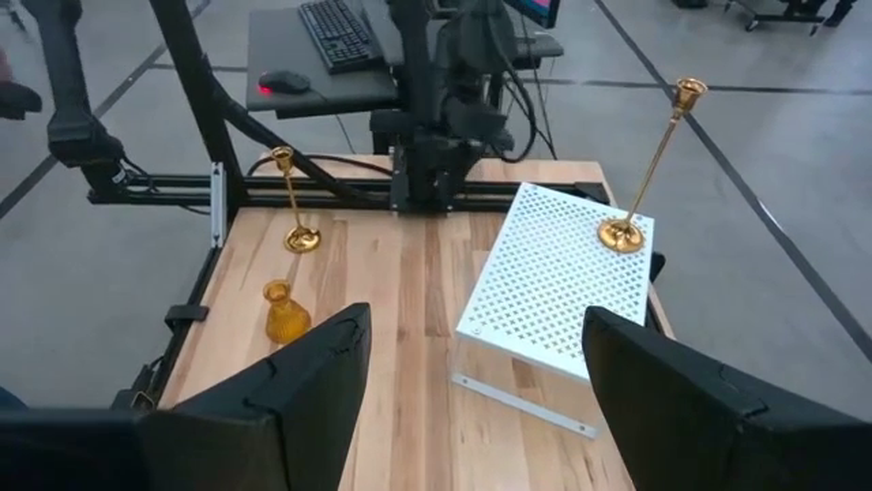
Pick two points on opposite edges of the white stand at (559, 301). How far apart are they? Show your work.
Actual size ≈ 34.3 cm
Opposite edges: (517, 408), (598, 204)
Size in the image = √((598 − 517)² + (408 − 204)²) = 219 px
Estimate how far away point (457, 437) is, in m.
0.59
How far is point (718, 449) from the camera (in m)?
0.06
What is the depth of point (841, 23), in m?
4.20
